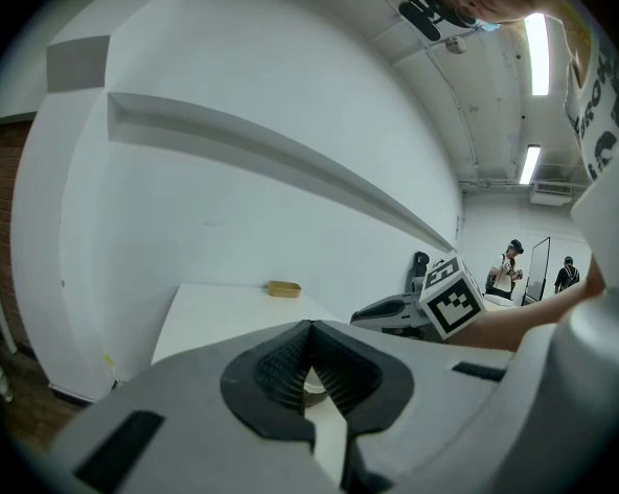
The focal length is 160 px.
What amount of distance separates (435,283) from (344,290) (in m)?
1.07

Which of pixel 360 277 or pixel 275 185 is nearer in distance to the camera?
pixel 275 185

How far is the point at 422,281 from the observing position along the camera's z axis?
0.686ft

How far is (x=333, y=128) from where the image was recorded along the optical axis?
764 mm

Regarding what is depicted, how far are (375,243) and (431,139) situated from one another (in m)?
1.95

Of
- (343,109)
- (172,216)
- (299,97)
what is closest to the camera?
(172,216)

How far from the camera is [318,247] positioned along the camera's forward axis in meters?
1.01

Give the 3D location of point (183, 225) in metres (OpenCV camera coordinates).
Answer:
(-0.568, -0.097, 0.598)

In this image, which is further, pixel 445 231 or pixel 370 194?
pixel 445 231

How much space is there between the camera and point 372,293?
4.667ft

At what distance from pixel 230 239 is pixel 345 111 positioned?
3.396ft

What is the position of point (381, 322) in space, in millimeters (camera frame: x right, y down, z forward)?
(108, 115, 214)

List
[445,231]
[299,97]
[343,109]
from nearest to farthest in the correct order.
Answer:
[299,97] < [343,109] < [445,231]

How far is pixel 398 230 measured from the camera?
154.2cm

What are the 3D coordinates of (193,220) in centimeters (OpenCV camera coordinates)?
(-52.6, -11.7, 62.1)

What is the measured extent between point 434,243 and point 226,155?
3.12 m

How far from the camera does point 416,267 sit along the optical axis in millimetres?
1820

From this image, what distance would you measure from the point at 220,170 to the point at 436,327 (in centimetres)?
89.3

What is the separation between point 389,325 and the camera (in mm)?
200

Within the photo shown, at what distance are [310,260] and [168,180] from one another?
34.01 inches

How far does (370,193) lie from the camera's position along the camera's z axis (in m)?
1.17

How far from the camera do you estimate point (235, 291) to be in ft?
2.29

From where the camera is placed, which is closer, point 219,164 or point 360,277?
point 219,164
